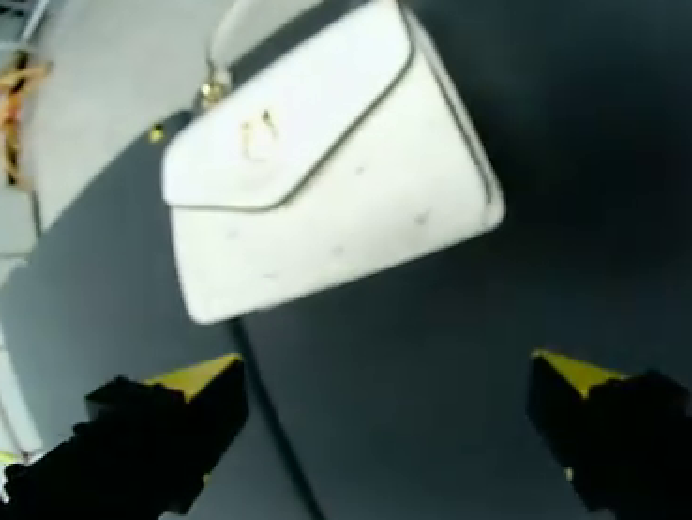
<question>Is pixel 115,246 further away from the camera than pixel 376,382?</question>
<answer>Yep</answer>
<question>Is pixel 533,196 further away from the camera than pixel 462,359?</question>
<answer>Nope</answer>
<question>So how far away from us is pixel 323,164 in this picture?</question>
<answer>Its depth is about 18.8 centimeters.</answer>
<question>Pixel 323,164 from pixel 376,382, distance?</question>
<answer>Close to 15.3 centimeters.</answer>
